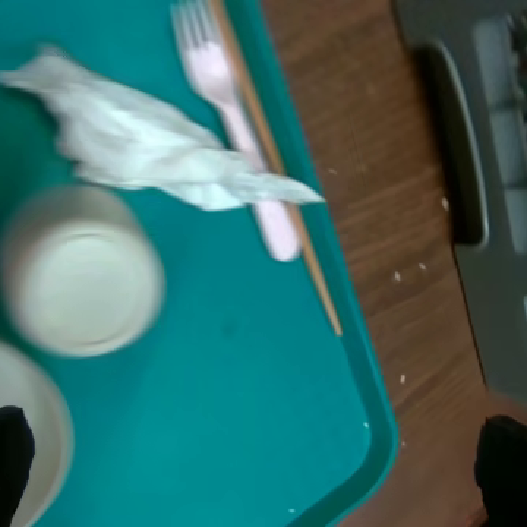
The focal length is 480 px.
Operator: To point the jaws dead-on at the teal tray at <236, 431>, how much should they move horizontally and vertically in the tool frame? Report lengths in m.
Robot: 0.013 left; 0.175 down
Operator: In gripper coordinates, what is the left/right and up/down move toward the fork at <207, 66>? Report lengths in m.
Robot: 0.027 left; 0.055 up
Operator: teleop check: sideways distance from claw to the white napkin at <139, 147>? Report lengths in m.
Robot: 0.059 left
